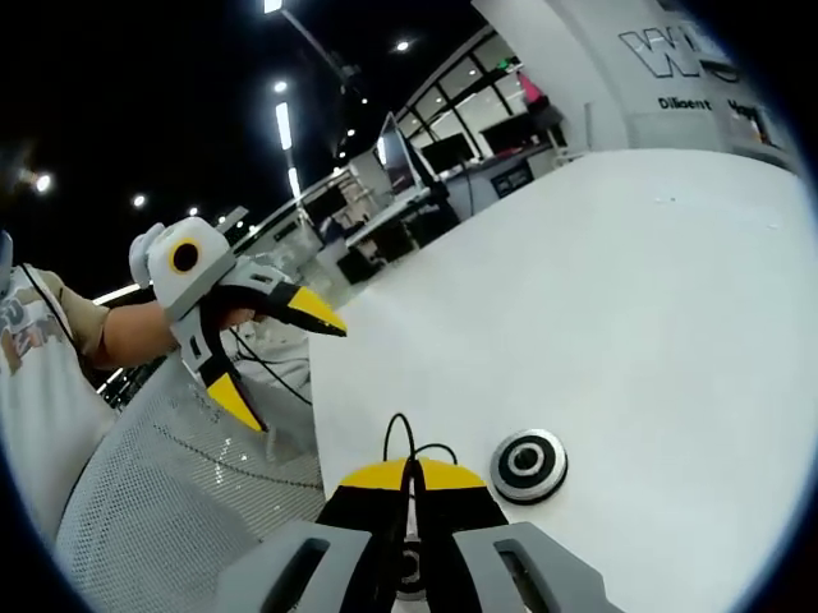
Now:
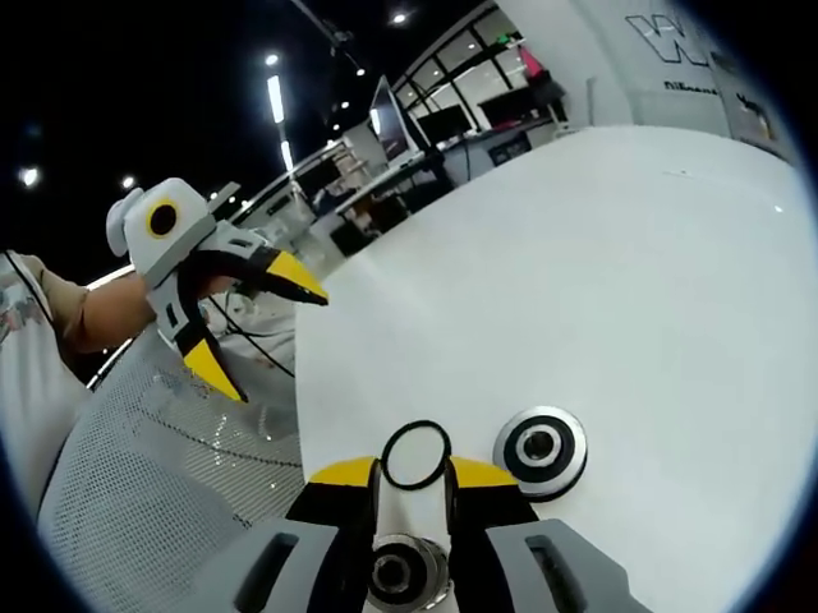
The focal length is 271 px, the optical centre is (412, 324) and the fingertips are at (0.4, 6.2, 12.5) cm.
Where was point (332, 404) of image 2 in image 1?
[349, 425]
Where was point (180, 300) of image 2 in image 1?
[203, 332]
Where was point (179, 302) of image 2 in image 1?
[202, 334]
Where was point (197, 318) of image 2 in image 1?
[220, 350]
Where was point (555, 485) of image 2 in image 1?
[538, 491]
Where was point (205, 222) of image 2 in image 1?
[225, 259]
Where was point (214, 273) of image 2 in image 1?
[234, 306]
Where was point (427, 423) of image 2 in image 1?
[438, 445]
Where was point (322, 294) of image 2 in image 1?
[341, 327]
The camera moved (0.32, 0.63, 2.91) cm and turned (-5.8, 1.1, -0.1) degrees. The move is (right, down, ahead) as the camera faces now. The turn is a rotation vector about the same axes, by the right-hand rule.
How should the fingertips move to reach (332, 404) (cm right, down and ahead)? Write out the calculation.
Match in image 1: (349, 425)
Lens distortion: small
With the camera's turn undone = (349, 425) rotated by (5.8, -1.1, 0.1) degrees = (345, 395)
Parallax in x = 345 - 332 = 13 px
Pixels from centre = 345 - 412 = -67 px
Depth = (focal length × move right - pixels from centre × move ahead) / parallax = (271 × 0.32 - (-67) × 2.91) / 13 = (86.72 - (-194.97)) / 13 = 281.69 / 13 = 21.7 cm
Right of the camera ≈ -6.8 cm
Down from the camera ≈ 6.8 cm
From the fingertips = (right, down, depth) - fingertips = (-6.8, 6.8, 21.7) - (0.4, 6.2, 12.5) = (-7.2, 0.6, 9.2) cm
If I closed now, would that point be between the fingertips? no
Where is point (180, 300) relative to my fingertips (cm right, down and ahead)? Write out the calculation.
Match in image 1: (203, 332)
Lens distortion: too large to triangulate
Depth ≈ 13.8 cm
Right of the camera ≈ -16.2 cm
Down from the camera ≈ -1.7 cm
From the fingertips = (right, down, depth) - fingertips = (-16.2, -1.7, 13.8) - (0.4, 6.2, 12.5) = (-16.6, -7.9, 1.3) cm
If I closed now, would that point be between the fingertips? no
